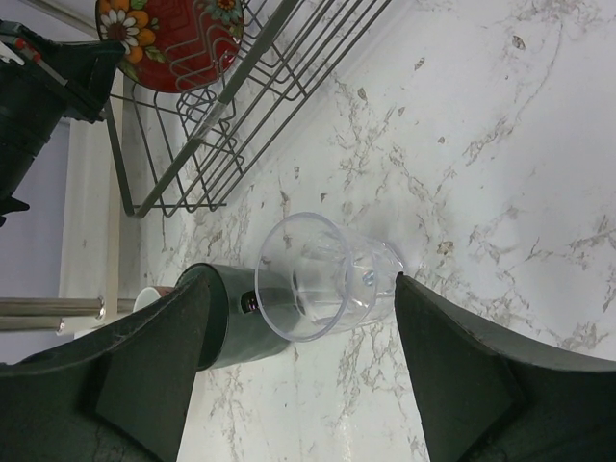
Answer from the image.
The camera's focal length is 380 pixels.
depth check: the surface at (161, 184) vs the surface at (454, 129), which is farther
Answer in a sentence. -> Comparing the surface at (454, 129) and the surface at (161, 184), the more distant object is the surface at (161, 184).
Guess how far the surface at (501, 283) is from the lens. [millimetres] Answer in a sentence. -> The distance between the lens and the surface at (501, 283) is 245 millimeters.
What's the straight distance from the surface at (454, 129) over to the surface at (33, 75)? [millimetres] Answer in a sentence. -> The surface at (454, 129) and the surface at (33, 75) sit about 351 millimeters from each other.
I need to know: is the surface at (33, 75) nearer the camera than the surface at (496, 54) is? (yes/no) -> no
